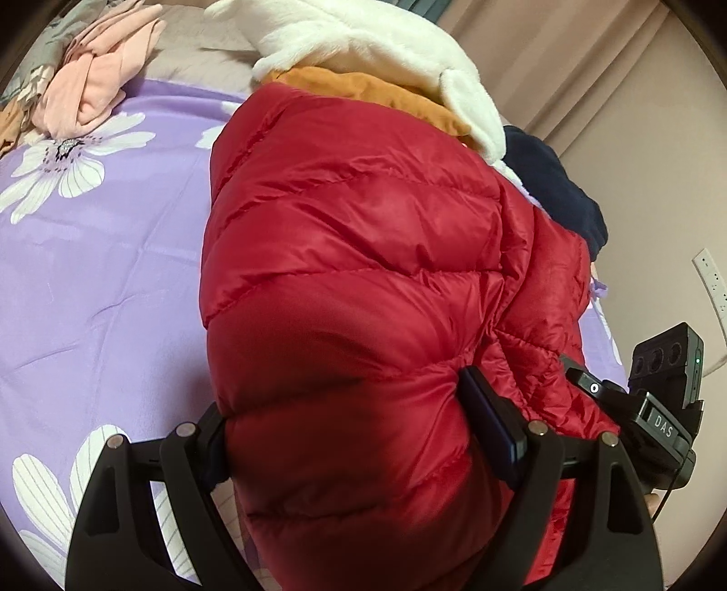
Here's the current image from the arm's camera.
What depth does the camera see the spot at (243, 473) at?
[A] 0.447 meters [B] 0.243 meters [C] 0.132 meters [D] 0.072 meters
[D] 0.072 meters
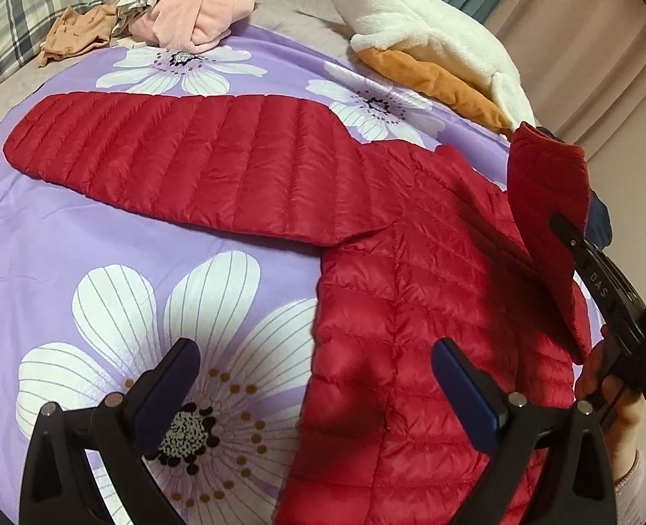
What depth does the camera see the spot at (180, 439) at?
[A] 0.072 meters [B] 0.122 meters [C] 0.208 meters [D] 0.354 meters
[B] 0.122 meters
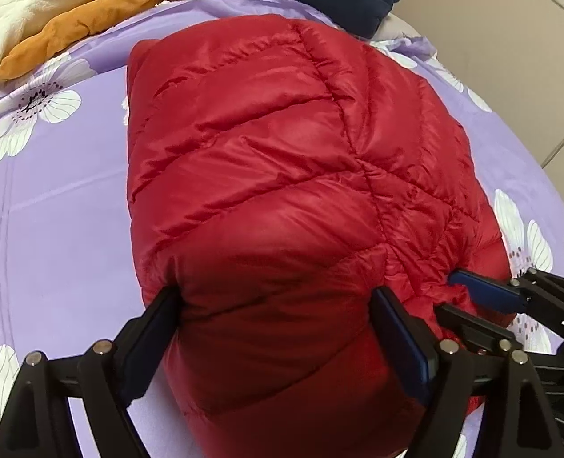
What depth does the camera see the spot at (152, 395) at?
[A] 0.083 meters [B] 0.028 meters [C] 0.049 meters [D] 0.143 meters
[D] 0.143 meters
